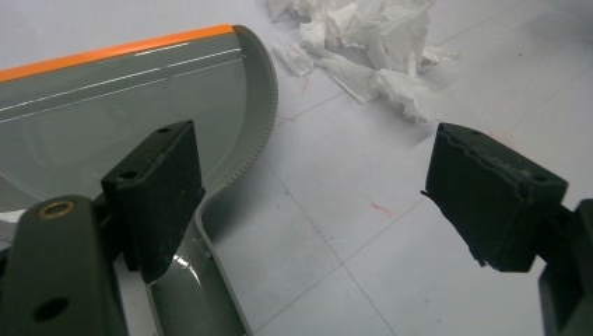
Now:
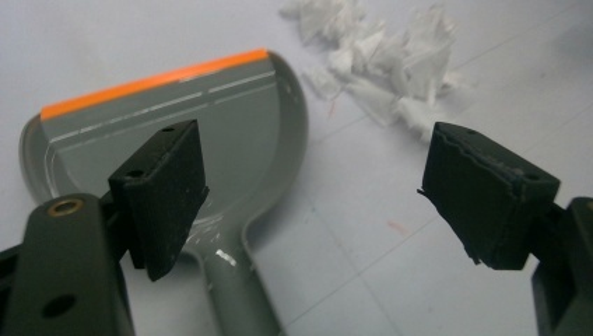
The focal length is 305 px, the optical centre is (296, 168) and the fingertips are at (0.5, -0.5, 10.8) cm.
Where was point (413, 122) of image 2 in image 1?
[394, 93]
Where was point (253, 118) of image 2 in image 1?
[217, 94]
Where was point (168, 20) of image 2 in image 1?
out of view
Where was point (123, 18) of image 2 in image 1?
out of view
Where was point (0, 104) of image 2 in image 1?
out of view
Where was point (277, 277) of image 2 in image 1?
[244, 272]
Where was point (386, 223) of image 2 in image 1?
[370, 205]
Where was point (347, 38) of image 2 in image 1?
[319, 10]
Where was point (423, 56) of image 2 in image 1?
[401, 20]
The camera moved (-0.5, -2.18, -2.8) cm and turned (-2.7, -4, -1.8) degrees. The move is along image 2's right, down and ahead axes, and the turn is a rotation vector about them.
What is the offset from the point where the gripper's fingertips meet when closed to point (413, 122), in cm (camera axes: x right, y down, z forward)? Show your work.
In image 1: (394, 93)
Lens distortion: small
Without the rotation = (394, 93) rotated by (2.7, 4, 1.8) degrees = (422, 79)
Shift in y = 79 − 122 = -43 px
Pixels from centre = 79 − 168 = -89 px
Depth = (focal length × move down − pixels from centre × move ahead) ÷ shift = (305 × (-2.18) − (-89) × (-2.8)) ÷ (-43) = (-664.9 − 249.2) ÷ (-43) = -914.1 ÷ (-43) = 21.3 cm
Right of the camera = (x − centre x) × depth ÷ focal length = (413 − 296) × 21.3 ÷ 305 = 8.2 cm
Down from the camera = (y − centre y) × depth ÷ focal length = (122 − 168) × 21.3 ÷ 305 = -3.2 cm
Offset = (right, down, depth) − fingertips = (8.2, -3.2, 21.3) − (0.5, -0.5, 10.8) = (7.7, -2.7, 10.5) cm
Between the fingers? no
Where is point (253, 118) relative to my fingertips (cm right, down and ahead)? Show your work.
In image 1: (217, 94)
Lens distortion: small
Without the rotation = (217, 94) rotated by (2.7, 4, 1.8) degrees = (241, 78)
Shift in y = 78 − 118 = -40 px
Pixels from centre = 78 − 168 = -90 px
Depth = (focal length × move down − pixels from centre × move ahead) ÷ shift = (305 × (-2.18) − (-90) × (-2.8)) ÷ (-40) = (-664.9 − 252) ÷ (-40) = -916.9 ÷ (-40) = 22.9 cm
Right of the camera = (x − centre x) × depth ÷ focal length = (253 − 296) × 22.9 ÷ 305 = -3.2 cm
Down from the camera = (y − centre y) × depth ÷ focal length = (118 − 168) × 22.9 ÷ 305 = -3.8 cm
Offset = (right, down, depth) − fingertips = (-3.2, -3.8, 22.9) − (0.5, -0.5, 10.8) = (-3.7, -3.3, 12.1) cm
Between the fingers? no
